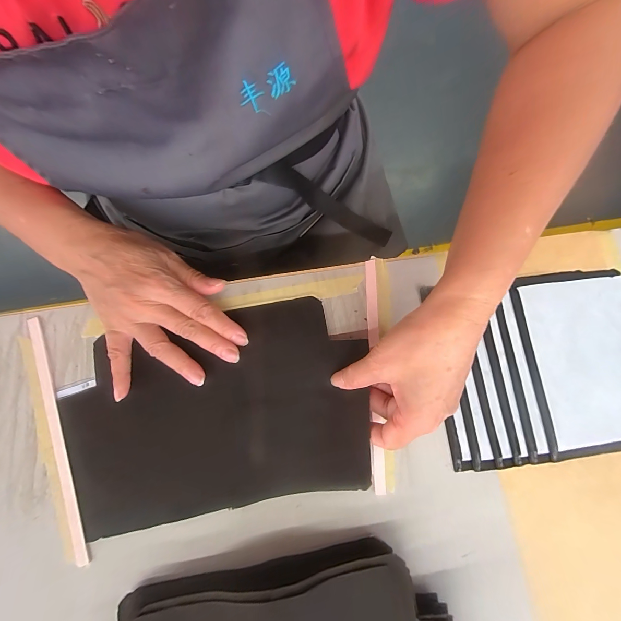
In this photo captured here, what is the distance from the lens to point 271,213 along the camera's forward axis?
0.34 m

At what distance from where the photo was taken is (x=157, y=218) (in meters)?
0.33

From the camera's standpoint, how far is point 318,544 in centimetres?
26.6

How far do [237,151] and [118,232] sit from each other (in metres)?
0.13

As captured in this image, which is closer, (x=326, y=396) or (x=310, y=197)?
(x=326, y=396)

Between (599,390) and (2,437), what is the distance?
54.9 cm

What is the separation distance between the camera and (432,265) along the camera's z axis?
0.987 ft

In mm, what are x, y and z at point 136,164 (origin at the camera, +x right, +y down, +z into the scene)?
(-135, -113, 231)

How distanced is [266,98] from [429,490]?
1.112 feet

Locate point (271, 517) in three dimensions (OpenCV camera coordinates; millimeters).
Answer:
(-34, 182, 261)

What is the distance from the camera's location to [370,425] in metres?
0.25

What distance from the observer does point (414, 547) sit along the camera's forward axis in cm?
25.9

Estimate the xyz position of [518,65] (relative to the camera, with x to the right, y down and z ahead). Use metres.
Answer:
(0.146, -0.172, 0.208)

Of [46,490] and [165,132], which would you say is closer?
[165,132]

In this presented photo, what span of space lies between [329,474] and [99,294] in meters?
0.25

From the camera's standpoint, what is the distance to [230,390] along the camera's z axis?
0.27 m

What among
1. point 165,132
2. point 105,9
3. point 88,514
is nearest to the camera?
point 105,9

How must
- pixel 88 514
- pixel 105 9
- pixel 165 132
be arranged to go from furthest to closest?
1. pixel 88 514
2. pixel 165 132
3. pixel 105 9

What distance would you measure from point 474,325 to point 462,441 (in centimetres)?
14.8

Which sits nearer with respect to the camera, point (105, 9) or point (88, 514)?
point (105, 9)

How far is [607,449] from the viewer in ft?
0.90

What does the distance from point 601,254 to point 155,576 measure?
524 millimetres

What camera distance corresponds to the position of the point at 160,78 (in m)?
0.17
